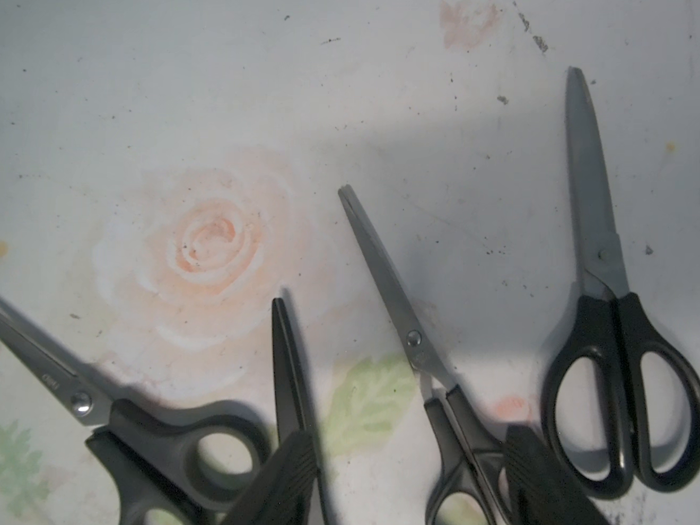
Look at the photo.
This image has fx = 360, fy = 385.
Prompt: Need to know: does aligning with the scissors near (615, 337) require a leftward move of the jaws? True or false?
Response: false

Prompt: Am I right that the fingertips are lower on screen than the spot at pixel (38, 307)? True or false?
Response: True.

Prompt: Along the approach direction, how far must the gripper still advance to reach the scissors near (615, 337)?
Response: The remaining forward travel before the fingers are even with the scissors near (615, 337) is 5.7 centimetres.

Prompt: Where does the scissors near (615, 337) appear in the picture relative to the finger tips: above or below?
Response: In the picture, the scissors near (615, 337) is above the finger tips.

